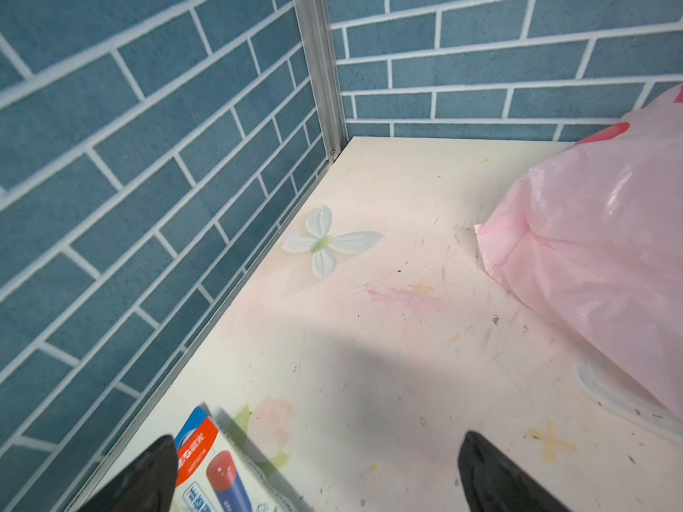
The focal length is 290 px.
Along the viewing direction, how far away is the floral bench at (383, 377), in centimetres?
Approximately 23.1 cm.
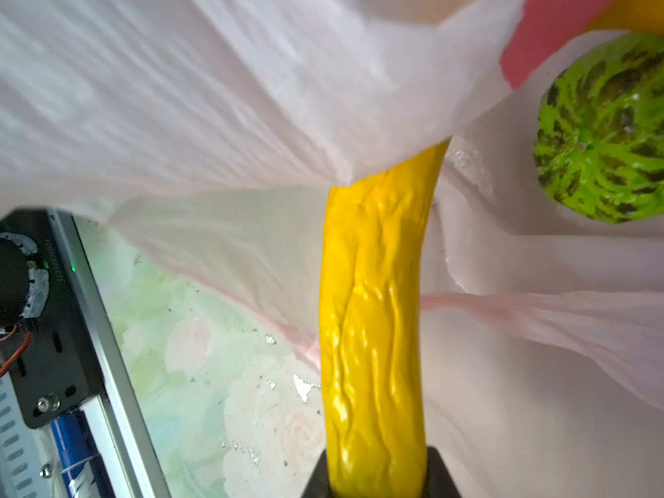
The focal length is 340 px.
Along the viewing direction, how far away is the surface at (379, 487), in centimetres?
Approximately 6.9 cm.
